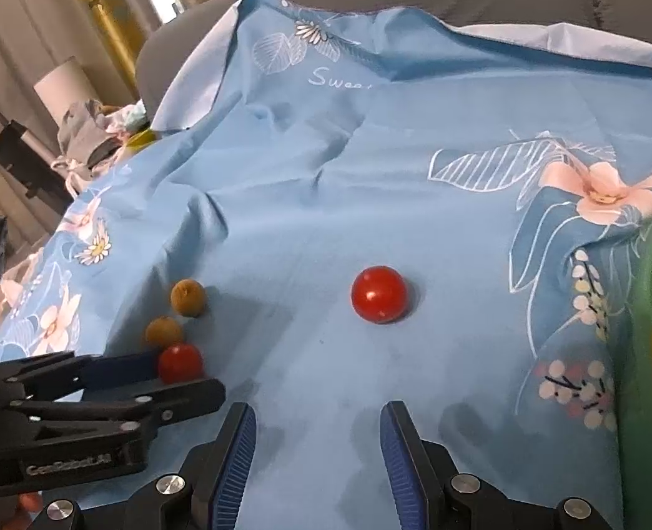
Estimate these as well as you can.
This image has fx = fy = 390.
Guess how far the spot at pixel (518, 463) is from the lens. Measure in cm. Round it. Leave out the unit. 12
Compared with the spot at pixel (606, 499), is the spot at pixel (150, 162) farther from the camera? yes
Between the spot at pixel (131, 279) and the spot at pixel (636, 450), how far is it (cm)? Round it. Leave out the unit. 36
